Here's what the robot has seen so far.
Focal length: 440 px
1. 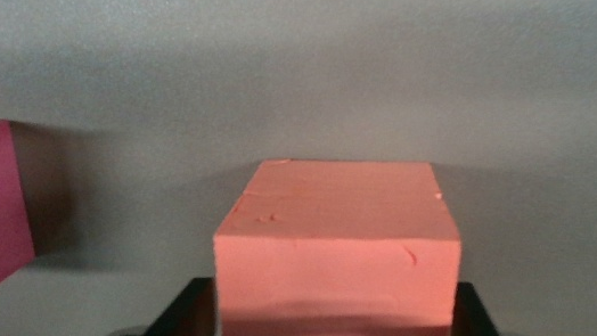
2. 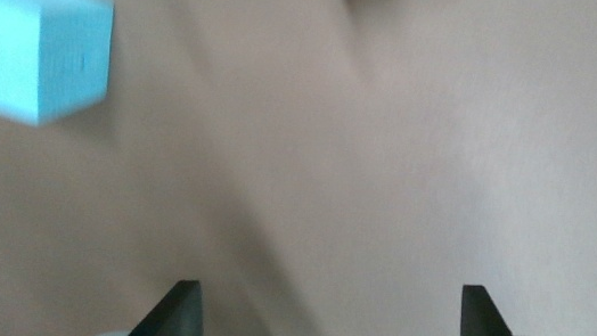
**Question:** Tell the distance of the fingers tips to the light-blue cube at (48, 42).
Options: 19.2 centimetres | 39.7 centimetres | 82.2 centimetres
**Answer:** 19.2 centimetres

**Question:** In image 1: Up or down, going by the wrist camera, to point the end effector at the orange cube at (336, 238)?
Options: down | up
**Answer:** up

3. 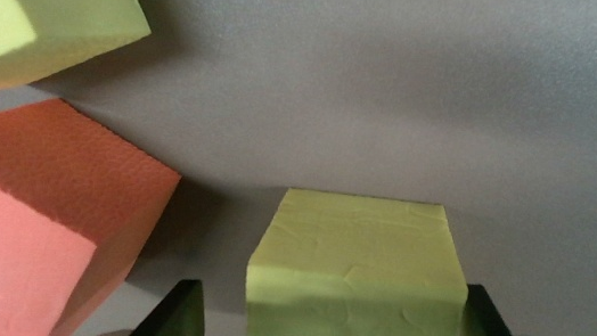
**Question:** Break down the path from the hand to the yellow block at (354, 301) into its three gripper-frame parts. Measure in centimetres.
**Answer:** 0.9 centimetres to the right, then 1.9 centimetres up, then 3.5 centimetres back.

